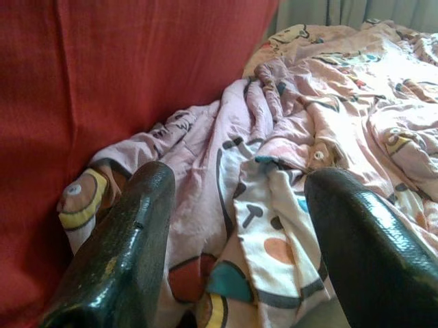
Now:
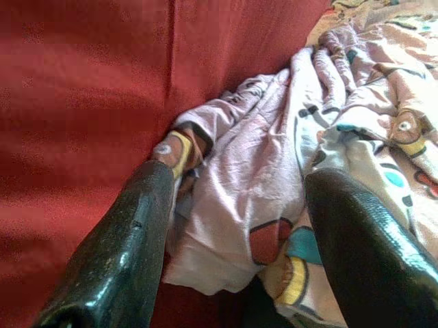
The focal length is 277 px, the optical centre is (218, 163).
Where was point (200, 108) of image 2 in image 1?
[122, 143]
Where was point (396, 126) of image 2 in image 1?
[312, 155]
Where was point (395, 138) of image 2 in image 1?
[311, 167]
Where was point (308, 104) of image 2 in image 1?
[233, 135]
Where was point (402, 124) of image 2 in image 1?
[317, 153]
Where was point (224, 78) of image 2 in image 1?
[151, 111]
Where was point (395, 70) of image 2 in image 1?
[312, 103]
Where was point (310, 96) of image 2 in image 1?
[236, 127]
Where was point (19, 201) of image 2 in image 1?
out of view
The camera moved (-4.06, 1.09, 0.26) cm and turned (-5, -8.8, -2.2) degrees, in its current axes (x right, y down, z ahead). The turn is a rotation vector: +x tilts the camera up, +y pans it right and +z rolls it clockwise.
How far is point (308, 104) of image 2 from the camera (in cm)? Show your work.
Same point in image 1: (233, 135)
Lens distortion: small
Without the rotation = (233, 135) rotated by (5, 8.8, 2.2) degrees = (278, 111)
Disparity in x = 278 - 308 = -30 px
Pixels from centre = 278 - 218 = 60 px
Depth = (focal length * move right - pixels from centre * move ahead) / disparity = (277 * (-4.06) - 60 * 0.26) / (-30) = (-1124.62 - 15.6) / (-30) = -1140.22 / (-30) = 38.0 cm
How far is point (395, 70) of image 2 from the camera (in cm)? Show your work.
Same point in image 1: (312, 103)
Lens distortion: too large to triangulate
Depth by eye ≈ 41.3 cm
